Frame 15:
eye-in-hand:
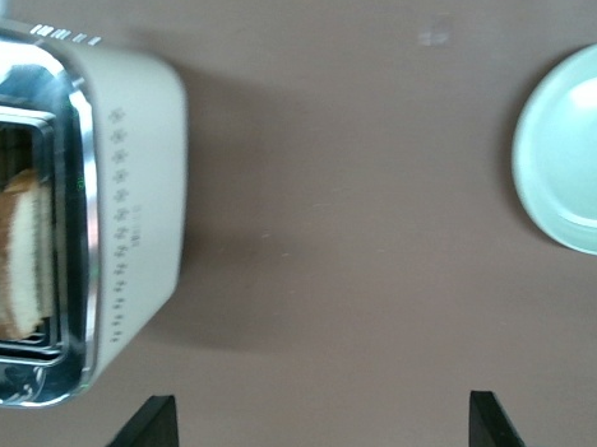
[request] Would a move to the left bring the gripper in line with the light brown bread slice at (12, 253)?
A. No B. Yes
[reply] B
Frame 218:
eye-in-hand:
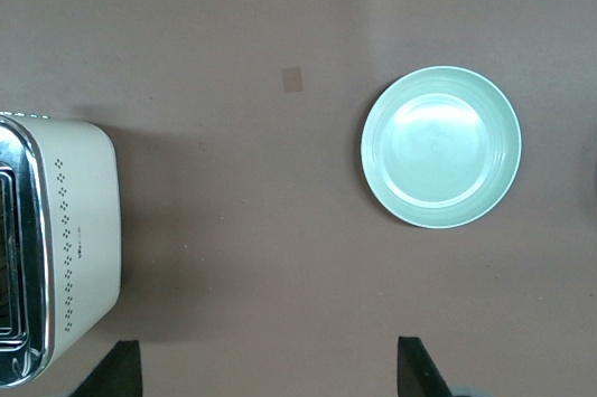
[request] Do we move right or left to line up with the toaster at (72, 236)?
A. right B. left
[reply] B
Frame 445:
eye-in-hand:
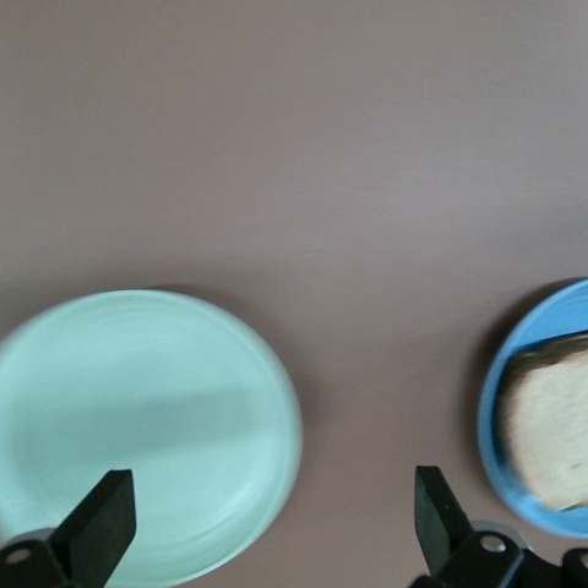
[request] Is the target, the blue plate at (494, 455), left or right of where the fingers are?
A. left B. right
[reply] B
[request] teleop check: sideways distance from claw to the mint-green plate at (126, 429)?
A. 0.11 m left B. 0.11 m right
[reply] A
